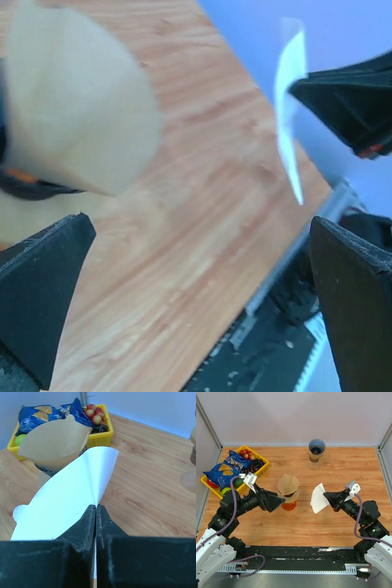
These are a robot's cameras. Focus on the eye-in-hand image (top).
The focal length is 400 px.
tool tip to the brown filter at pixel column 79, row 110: 0.09 metres
